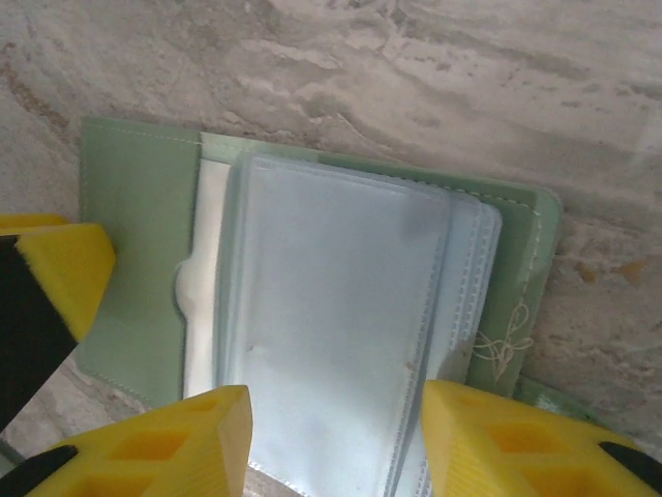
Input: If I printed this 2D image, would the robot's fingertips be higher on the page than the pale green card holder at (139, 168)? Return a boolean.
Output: False.
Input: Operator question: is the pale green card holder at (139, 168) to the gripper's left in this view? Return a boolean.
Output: True
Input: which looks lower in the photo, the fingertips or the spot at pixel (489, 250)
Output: The fingertips are lower in the photo.
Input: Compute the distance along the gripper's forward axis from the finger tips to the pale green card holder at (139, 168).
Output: It's 7.5 cm.
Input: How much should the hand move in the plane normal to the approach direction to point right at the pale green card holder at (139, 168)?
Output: You'd move 7.1 cm left and 3.6 cm up.
